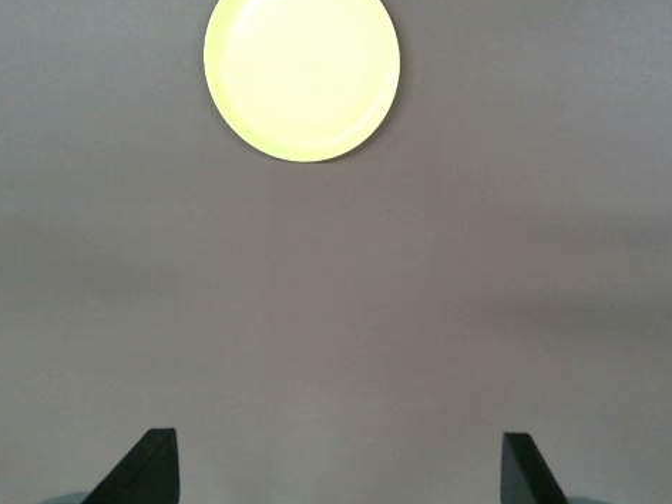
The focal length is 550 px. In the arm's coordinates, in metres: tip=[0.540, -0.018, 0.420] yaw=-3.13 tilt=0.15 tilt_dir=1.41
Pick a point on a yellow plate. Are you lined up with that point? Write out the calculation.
Yellow plate: at (301, 40)
Going straight down, the gripper lands at: (377, 196)
Gap right in the picture ≈ -0.070 m
Gap up in the picture ≈ 0.154 m
Picture right, in the arm's axes = (cos(yaw), sin(yaw)) = (cos(-3.13), sin(-3.13)) = (-1.000, -0.012)
Picture up, in the arm's axes = (-sin(yaw), cos(yaw)) = (0.012, -1.000)
Move = gap right * picture right + gap up * picture up = -0.070 * (-1.000, -0.012) + 0.154 * (0.012, -1.000) = (0.072, -0.153) m
New position = tip + move = (0.540, -0.018) + (0.072, -0.153) = (0.612, -0.171) m
Distance to move = sqrt(0.072^2 + (-0.153)^2) = 0.169 m
Lined up (within 0.02 m)? 0.169 >= 0.02, so no
